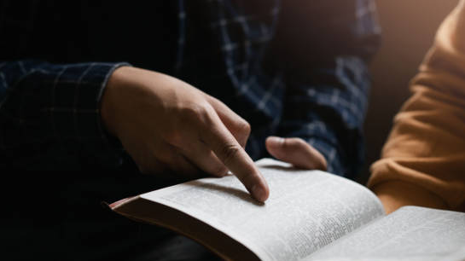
In camera coordinates, the book page @ (282,213) has a depth of 465 mm.
